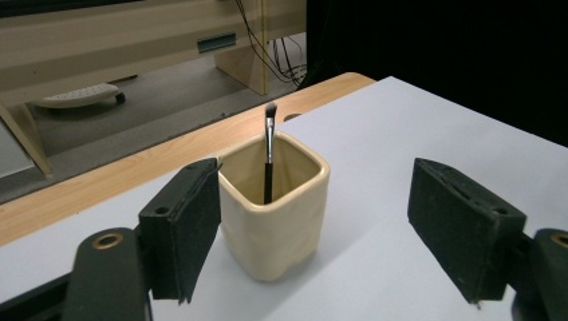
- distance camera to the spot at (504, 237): 65 mm.
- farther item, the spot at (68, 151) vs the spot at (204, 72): The spot at (204, 72).
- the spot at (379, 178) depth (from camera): 379 mm.
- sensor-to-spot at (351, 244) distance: 303 mm.
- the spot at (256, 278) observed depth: 259 mm.
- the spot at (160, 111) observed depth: 1666 mm.
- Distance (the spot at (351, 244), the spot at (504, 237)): 249 mm.
